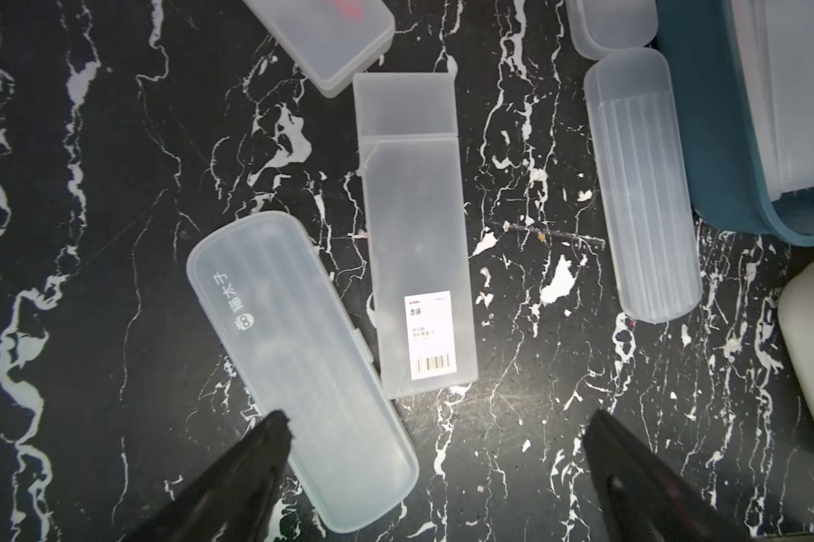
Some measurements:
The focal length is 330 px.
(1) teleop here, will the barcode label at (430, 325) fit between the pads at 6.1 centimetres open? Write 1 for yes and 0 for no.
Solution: 1
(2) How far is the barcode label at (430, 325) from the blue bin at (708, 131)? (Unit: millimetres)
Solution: 264 millimetres or so.
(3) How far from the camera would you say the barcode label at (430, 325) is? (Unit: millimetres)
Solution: The barcode label at (430, 325) sits about 229 millimetres away.
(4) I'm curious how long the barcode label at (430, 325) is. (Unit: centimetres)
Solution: Around 5.4 centimetres long.
